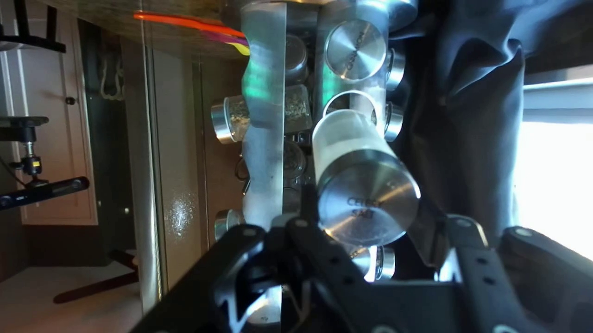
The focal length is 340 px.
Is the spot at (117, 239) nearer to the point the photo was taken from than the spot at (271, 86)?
no
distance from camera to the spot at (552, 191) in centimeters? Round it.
~60 cm
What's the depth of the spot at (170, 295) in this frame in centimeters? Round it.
~9 cm
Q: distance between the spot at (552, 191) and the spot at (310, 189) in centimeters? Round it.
~62 cm
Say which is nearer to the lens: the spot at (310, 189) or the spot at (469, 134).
the spot at (310, 189)
